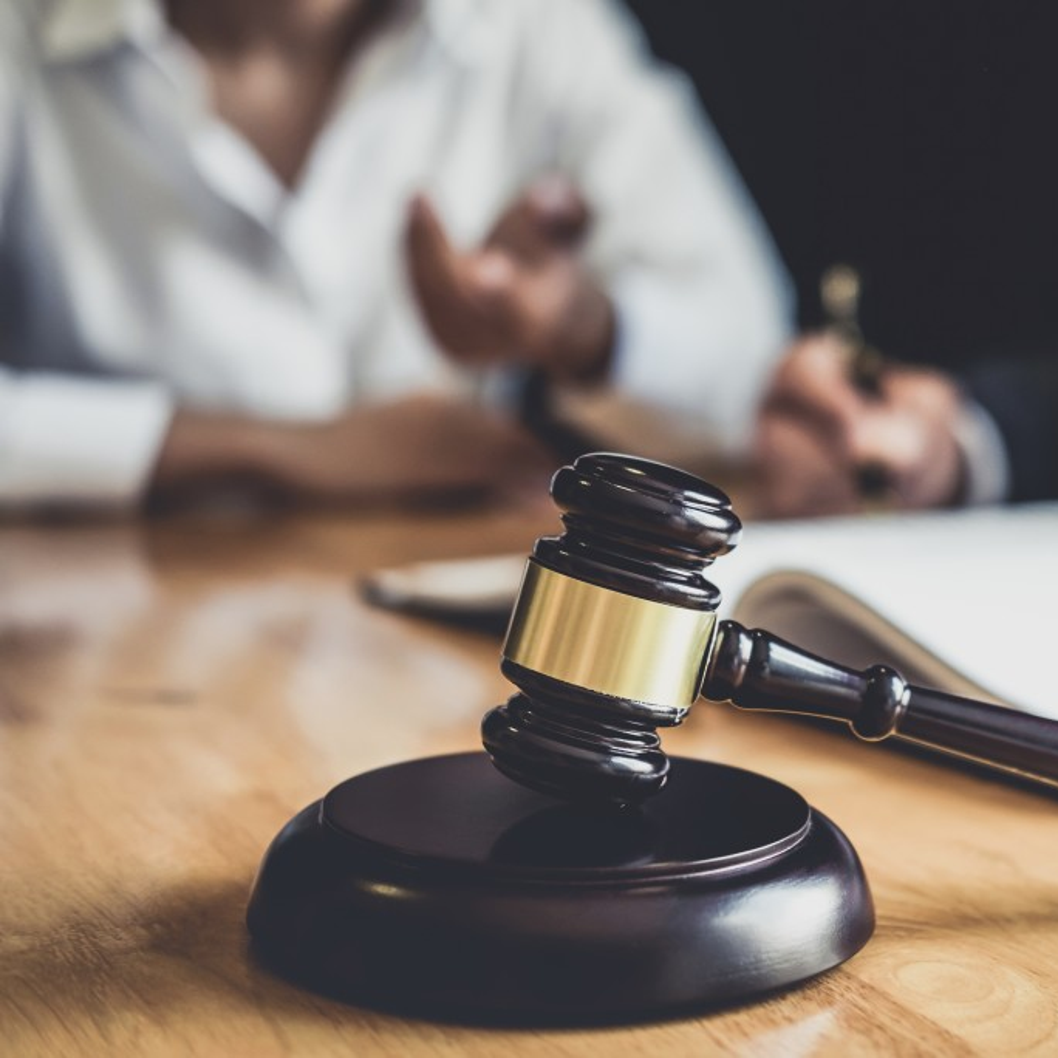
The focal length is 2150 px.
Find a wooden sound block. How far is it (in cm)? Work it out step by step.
Pixel: (557, 896)
Edges: (252, 896), (866, 896)
Size in the image = 866 − 252 = 614 px
True size ≈ 10.6 cm
Distance from the camera = focal length × true size ÷ size in the image = 2150 × 10.6 ÷ 614 = 37.1 cm
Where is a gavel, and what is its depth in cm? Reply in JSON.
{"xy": [673, 651], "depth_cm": 38.1}
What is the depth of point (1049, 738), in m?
0.393
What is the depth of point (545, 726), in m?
0.382
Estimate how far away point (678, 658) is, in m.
0.382
